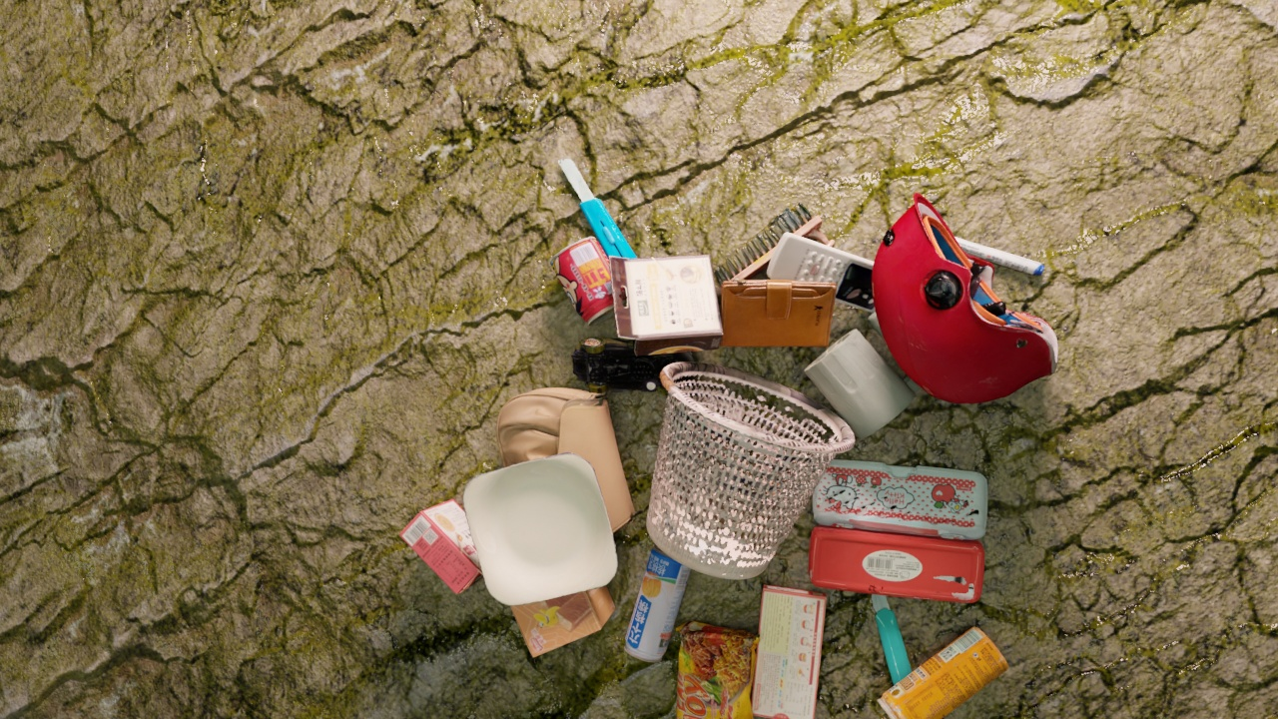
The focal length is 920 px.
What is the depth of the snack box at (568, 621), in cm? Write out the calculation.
Edge pixels: (521, 633), (610, 596)
Real size parallel to the image plane ≈ 11.9 cm
Apparent size = sqrt((610 - 521)^2 + (633 - 596)^2) = 96 px
Depth = focal length * real size / apparent size = 920 * 11.9 / 96 = 114.0 cm
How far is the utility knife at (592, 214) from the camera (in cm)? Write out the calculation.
Edge pixels: (560, 160), (623, 258)
Real size parallel to the image plane ≈ 14.7 cm
Apparent size = sqrt((623 - 560)^2 + (258 - 160)^2) = 117 px
Depth = focal length * real size / apparent size = 920 * 14.7 / 117 = 115.6 cm
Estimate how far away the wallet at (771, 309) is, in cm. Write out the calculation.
Edge pixels: (720, 309), (833, 309)
Real size parallel to the image plane ≈ 13.3 cm
Apparent size = 833 - 720 = 113 px
Depth = focal length * real size / apparent size = 920 * 13.3 / 113 = 108.3 cm
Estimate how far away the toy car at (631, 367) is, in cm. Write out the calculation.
Edge pixels: (571, 358), (693, 358)
Real size parallel to the image plane ≈ 15.0 cm
Apparent size = 693 - 571 = 122 px
Depth = focal length * real size / apparent size = 920 * 15.0 / 122 = 113.1 cm
